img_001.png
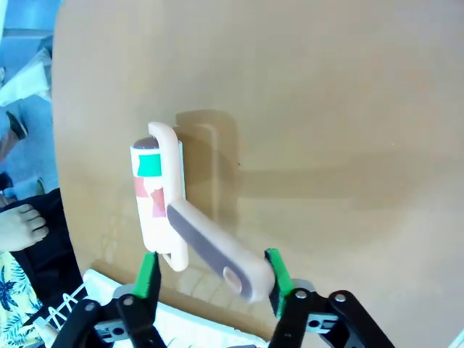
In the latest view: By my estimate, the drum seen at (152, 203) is 20 centimetres from the camera.
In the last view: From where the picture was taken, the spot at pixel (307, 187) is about 21 centimetres away.
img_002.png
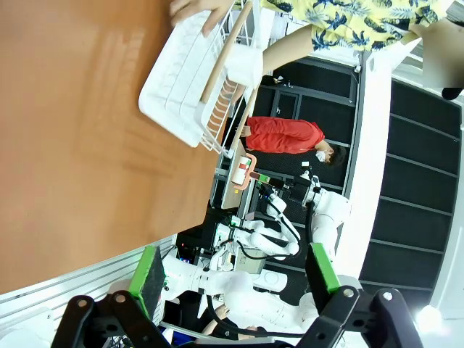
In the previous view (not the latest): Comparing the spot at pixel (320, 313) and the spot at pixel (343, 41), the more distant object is the spot at pixel (343, 41).
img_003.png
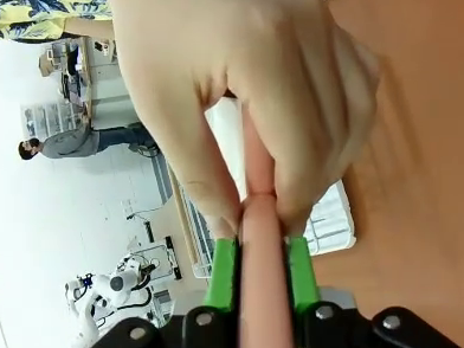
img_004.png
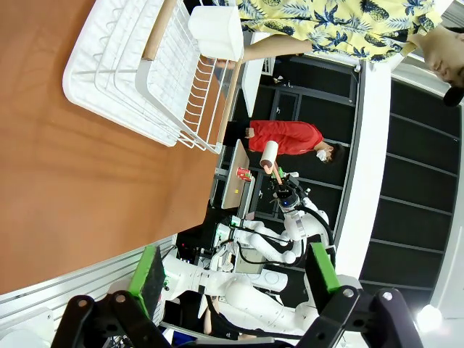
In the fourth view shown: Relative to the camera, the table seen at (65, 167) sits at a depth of 31 centimetres.
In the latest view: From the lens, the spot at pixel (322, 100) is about 378 centimetres away.
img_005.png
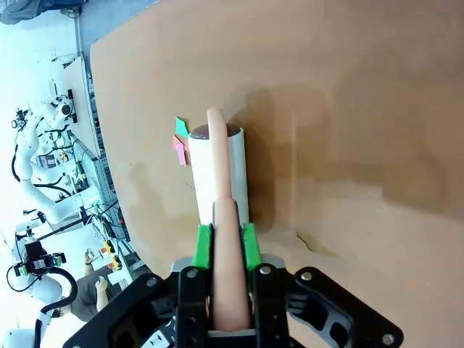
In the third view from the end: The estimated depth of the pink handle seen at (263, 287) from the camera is 13 centimetres.
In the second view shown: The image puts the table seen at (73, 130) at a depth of 31 centimetres.
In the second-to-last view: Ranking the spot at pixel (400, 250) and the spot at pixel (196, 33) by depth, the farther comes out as the spot at pixel (400, 250).
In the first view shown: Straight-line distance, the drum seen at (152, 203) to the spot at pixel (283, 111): 13 centimetres.
